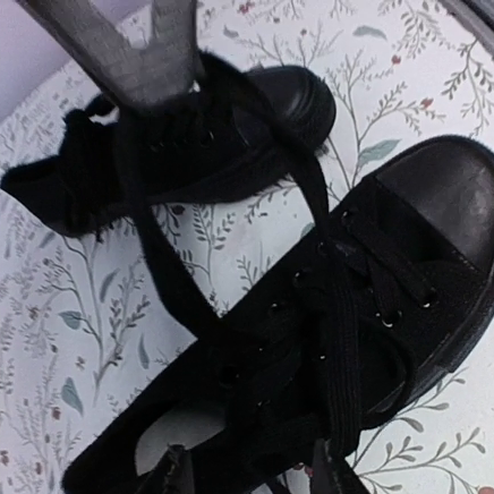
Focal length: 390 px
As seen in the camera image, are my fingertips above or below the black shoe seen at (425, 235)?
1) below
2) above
1
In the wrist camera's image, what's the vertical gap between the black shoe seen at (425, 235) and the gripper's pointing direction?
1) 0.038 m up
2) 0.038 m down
1
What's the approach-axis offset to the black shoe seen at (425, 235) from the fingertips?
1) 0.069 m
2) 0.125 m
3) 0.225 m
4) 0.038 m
1
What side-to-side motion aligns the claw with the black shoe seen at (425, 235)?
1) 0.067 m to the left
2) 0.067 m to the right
2
